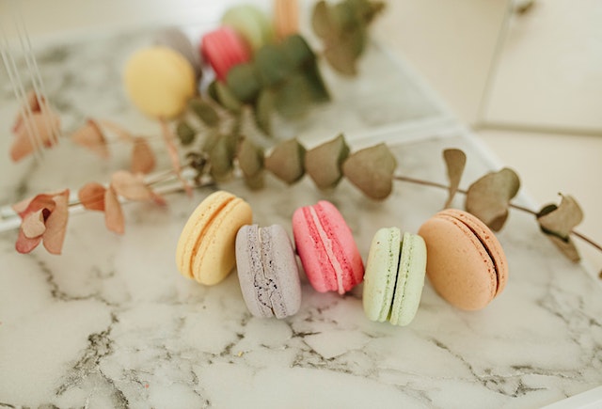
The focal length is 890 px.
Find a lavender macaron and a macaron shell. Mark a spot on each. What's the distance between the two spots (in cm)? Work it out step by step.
Lavender macaron: at (267, 271), depth ≈ 40.5 cm
Macaron shell: at (381, 274), depth ≈ 40.0 cm
Difference across the image ≈ 5.1 cm
Depth difference = 40.5 - 40.0 = 0.5 cm
Straight-line distance = √(difference across the image² + depth difference²) = √(5.1² + 0.5²) = 5.1 cm
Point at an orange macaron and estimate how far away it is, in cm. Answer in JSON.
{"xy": [464, 259], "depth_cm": 41.3}
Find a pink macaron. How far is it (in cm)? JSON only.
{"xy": [326, 248], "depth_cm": 41.5}
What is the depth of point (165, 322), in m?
0.426
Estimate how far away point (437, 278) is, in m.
0.434
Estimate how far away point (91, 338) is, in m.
0.418
